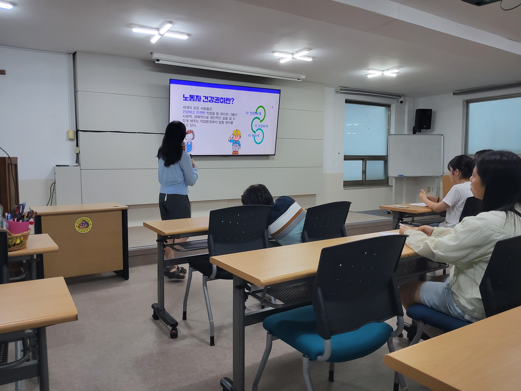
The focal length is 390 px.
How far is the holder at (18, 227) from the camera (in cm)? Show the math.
Edge pixels: (7, 222), (33, 223)
Physical span ≈ 15.0 cm
Span in the image = √((33 − 7)² + (223 − 222)²) = 26 px
Depth = focal length × physical span / span in the image = 390 × 15.0 / 26 = 225.0 cm
